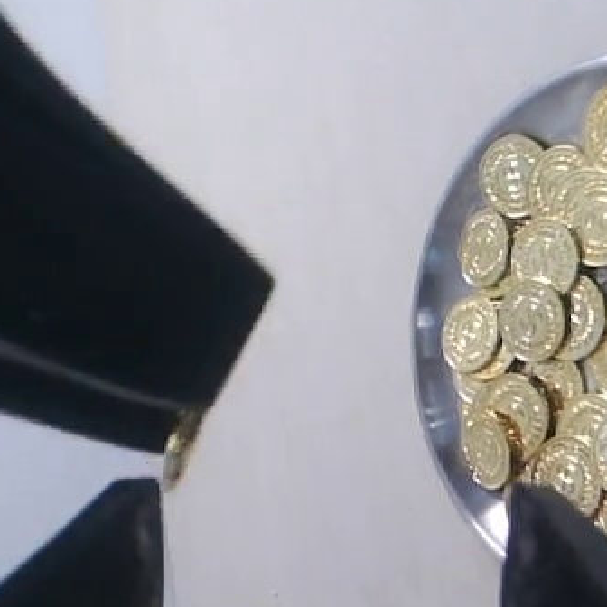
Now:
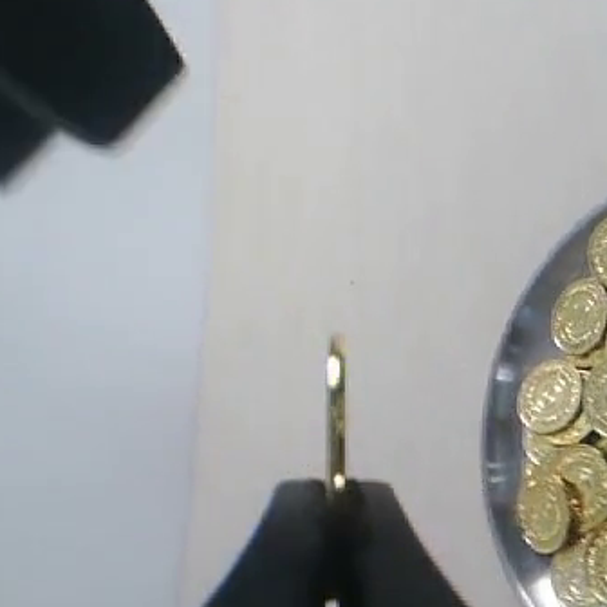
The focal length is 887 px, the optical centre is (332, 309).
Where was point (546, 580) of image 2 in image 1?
[499, 513]
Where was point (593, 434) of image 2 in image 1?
[516, 361]
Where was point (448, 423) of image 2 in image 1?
[384, 382]
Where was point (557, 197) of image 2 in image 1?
[442, 138]
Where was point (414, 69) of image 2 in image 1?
[287, 41]
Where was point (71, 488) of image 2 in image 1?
[32, 528]
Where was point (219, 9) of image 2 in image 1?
[93, 22]
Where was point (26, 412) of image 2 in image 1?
out of view
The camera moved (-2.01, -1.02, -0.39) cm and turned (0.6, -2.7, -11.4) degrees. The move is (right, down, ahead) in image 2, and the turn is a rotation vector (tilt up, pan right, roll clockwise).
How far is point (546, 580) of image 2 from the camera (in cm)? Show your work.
Match in image 1: (499, 513)
Lens distortion: small
Without the rotation = (499, 513) rotated by (-0.6, 2.7, 11.4) degrees = (498, 558)
Disparity in x = 498 − 546 = -48 px
Pixels from centre = 498 − 332 = 166 px
Depth = (focal length × move right − pixels from centre × move ahead) ÷ disparity = (887 × (-2.01) − 166 × (-0.39)) ÷ (-48) = (-1782.87 − (-64.74)) ÷ (-48) = -1718.13 ÷ (-48) = 35.8 cm
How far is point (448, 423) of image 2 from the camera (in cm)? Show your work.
Match in image 1: (384, 382)
Lens distortion: small
Without the rotation = (384, 382) rotated by (-0.6, 2.7, 11.4) degrees = (409, 405)
Disparity in x = 409 − 448 = -39 px
Pixels from centre = 409 − 332 = 77 px
Depth = (focal length × move right − pixels from centre × move ahead) ÷ disparity = (887 × (-2.01) − 77 × (-0.39)) ÷ (-39) = (-1782.87 − (-30.03)) ÷ (-39) = -1752.84 ÷ (-39) = 44.9 cm
